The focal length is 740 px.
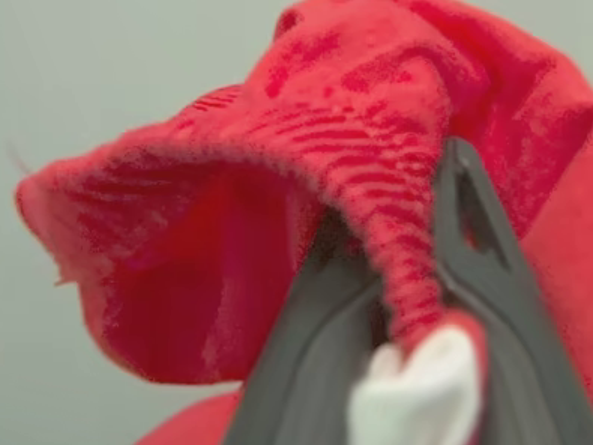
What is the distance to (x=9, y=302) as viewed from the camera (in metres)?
0.756

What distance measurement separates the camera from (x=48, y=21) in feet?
1.979

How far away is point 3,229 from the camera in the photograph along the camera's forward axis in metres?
0.712

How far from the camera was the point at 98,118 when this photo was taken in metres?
0.633

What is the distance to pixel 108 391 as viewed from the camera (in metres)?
0.780
